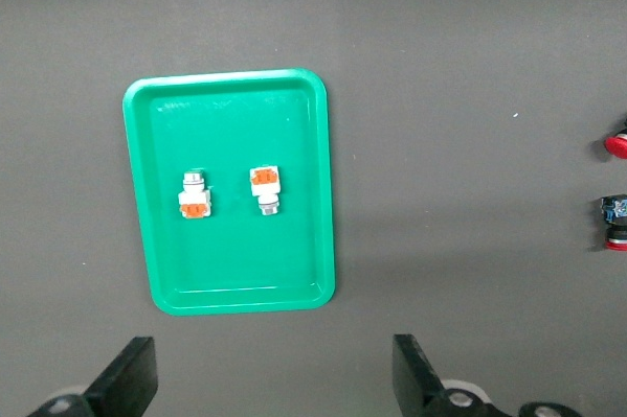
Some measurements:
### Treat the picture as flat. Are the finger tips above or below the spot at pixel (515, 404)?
above

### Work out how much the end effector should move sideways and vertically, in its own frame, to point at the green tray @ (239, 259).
left 82 mm, down 50 mm

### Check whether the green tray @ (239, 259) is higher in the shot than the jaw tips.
yes

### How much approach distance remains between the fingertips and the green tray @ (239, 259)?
429 mm

